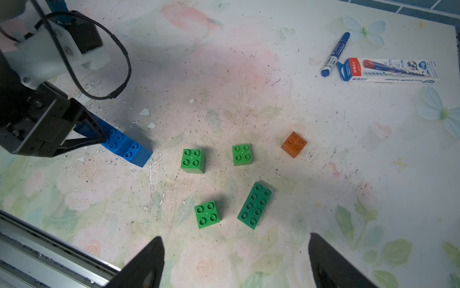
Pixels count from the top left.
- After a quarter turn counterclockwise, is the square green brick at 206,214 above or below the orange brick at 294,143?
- below
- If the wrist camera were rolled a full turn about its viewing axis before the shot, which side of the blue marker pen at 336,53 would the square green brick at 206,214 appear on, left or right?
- left
